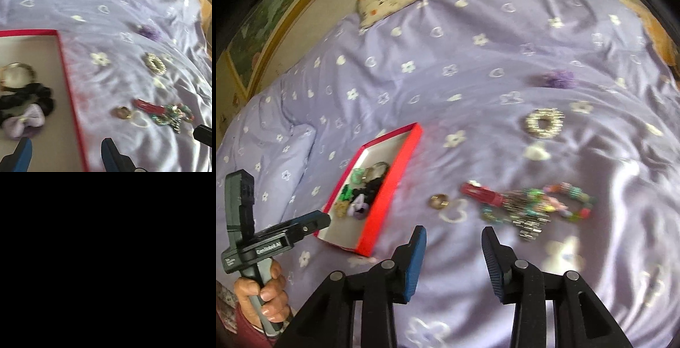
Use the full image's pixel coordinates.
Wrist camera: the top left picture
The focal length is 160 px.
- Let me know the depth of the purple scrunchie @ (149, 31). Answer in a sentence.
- Along the camera's viewing axis, the purple scrunchie @ (149, 31) is 49.0 centimeters out.
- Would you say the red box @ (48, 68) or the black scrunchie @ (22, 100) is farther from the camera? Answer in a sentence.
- Of the red box @ (48, 68) and the black scrunchie @ (22, 100), the more remote from the camera is the red box.
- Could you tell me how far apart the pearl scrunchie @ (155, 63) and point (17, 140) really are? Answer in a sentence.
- The straight-line distance between the pearl scrunchie @ (155, 63) and point (17, 140) is 36.5 centimeters.
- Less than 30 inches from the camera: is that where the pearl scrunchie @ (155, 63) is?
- yes
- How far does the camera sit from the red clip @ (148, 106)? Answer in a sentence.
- The camera sees the red clip @ (148, 106) at a depth of 28.9 centimeters.
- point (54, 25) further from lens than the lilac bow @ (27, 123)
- yes
